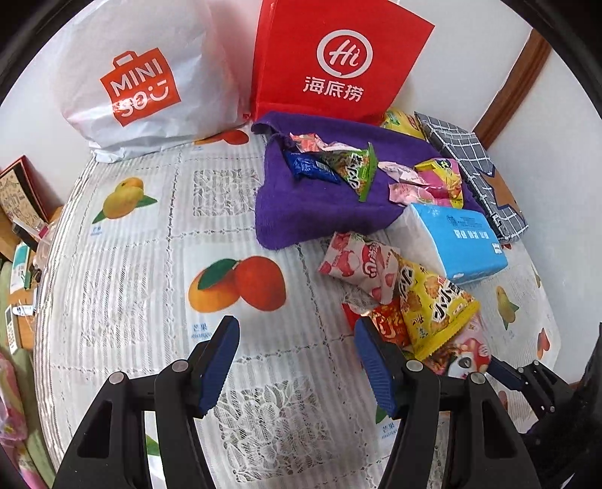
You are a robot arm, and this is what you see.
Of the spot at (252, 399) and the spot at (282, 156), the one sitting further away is the spot at (282, 156).
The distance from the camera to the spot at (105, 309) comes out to 14.7 cm.
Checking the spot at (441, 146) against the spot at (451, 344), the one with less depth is the spot at (451, 344).
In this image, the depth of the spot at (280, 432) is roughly 13.3 cm.
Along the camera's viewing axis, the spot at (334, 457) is 12.5 cm out.
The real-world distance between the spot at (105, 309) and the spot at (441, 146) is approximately 57.0 cm.
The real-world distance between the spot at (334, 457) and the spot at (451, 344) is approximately 13.0 cm.
